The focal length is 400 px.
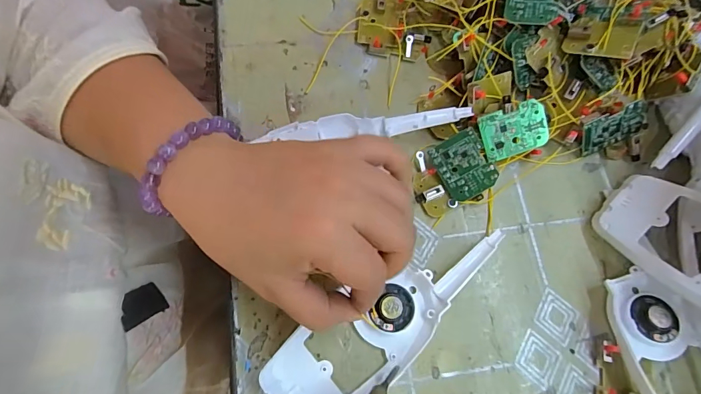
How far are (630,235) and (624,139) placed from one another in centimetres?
7.4

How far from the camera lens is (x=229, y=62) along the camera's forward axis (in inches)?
11.66

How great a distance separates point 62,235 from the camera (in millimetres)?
227

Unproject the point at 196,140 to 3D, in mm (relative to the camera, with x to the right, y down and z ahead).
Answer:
(-78, -28, 200)

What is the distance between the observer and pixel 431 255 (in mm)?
262

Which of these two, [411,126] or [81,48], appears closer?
[81,48]

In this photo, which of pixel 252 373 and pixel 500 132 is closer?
pixel 252 373

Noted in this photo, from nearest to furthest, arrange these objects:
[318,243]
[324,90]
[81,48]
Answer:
[318,243] < [81,48] < [324,90]

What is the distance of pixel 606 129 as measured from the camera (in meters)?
0.270

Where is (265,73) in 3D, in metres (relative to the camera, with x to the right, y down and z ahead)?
(-0.063, -0.092, 0.295)

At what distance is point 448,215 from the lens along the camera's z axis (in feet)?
0.884

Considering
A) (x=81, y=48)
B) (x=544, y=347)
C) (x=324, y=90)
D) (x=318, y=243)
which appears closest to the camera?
(x=318, y=243)

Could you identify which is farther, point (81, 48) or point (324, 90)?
point (324, 90)

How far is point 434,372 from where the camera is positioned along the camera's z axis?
24.0 centimetres

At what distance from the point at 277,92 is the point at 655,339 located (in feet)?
0.959

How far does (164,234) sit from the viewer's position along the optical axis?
303mm

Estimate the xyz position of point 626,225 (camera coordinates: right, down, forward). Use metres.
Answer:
(0.175, 0.018, 0.253)

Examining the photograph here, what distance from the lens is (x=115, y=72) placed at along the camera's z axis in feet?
0.748

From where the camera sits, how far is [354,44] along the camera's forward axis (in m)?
0.306

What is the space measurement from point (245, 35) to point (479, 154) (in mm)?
196

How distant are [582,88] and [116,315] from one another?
0.337m

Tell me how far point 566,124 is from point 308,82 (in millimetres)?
186

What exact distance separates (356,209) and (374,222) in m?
0.011
